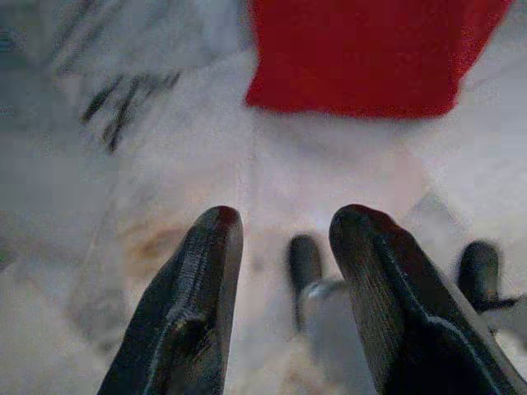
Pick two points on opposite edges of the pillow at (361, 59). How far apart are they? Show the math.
Actual size ≈ 32.2 cm
Opposite edges: (258, 59), (477, 59)
Size in the image = 477 - 258 = 219 px
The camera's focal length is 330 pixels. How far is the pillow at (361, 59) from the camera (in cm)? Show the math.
Depth = focal length · actual size / size in the image = 330 · 32.2 / 219 = 48.5 cm
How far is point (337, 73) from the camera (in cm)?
51.7
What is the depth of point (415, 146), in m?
0.634
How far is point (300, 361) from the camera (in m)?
0.627
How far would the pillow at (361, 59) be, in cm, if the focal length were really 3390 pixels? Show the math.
Depth = focal length · actual size / size in the image = 3390 · 32.2 / 219 = 498.4 cm
